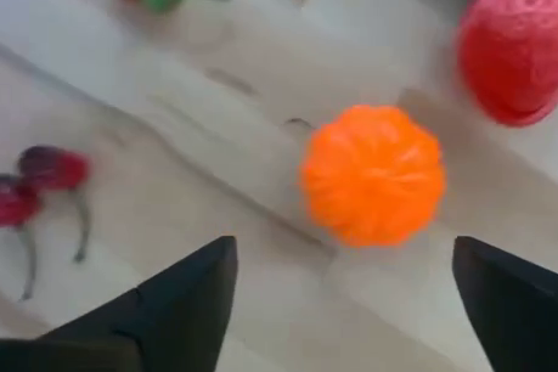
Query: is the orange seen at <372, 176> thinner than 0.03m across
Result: no
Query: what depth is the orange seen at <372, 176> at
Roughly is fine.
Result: About 14cm.
